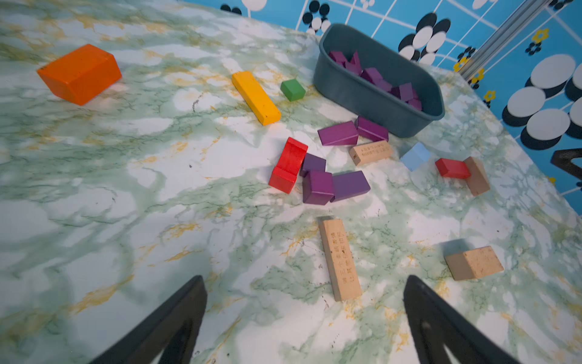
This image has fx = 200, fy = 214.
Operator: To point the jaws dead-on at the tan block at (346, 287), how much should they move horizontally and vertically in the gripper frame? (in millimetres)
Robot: right: 46 millimetres; down: 102 millimetres
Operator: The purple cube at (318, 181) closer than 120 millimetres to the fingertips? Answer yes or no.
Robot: no
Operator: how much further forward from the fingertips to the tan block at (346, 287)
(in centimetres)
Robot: 7 centimetres
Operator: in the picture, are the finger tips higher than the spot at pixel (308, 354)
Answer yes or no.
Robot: yes
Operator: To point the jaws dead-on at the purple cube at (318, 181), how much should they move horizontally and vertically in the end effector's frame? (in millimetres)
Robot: right: 21 millimetres; down: 31 millimetres
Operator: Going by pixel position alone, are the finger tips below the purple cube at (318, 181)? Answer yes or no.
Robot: yes
